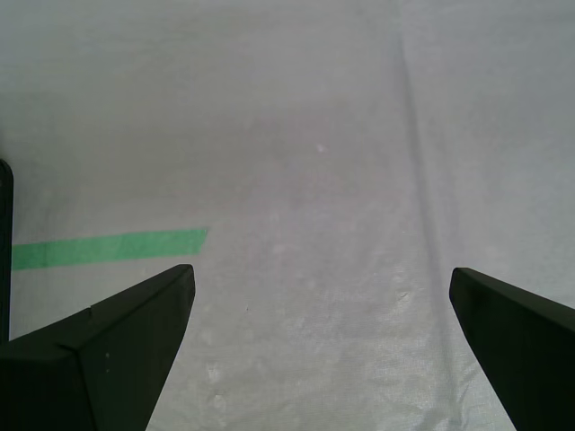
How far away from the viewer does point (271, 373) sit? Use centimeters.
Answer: That's 23.9 cm.
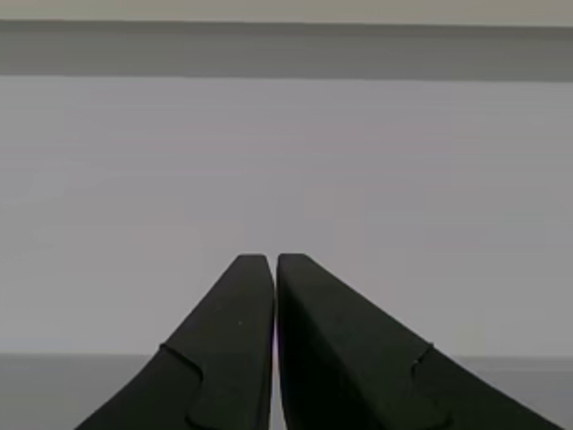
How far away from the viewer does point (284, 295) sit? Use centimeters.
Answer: That's 9.1 cm.
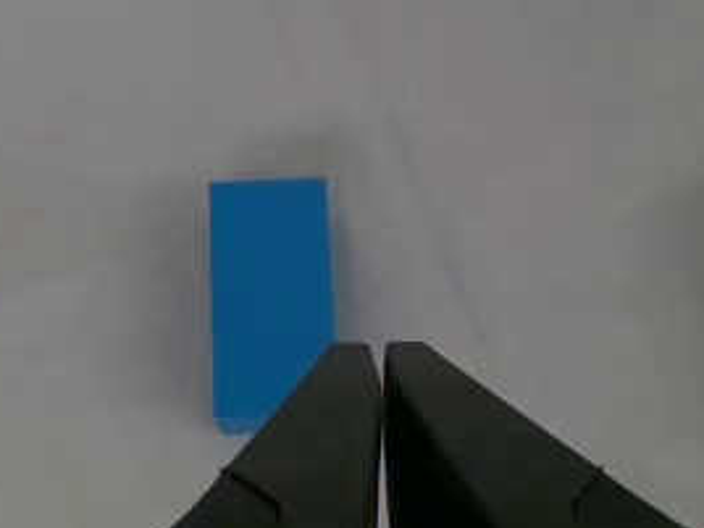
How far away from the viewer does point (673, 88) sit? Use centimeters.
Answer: That's 39.8 cm.
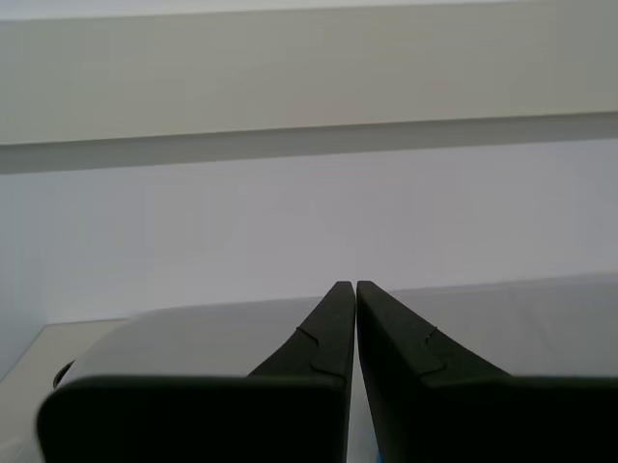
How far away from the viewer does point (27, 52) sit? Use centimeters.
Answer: That's 36.5 cm.
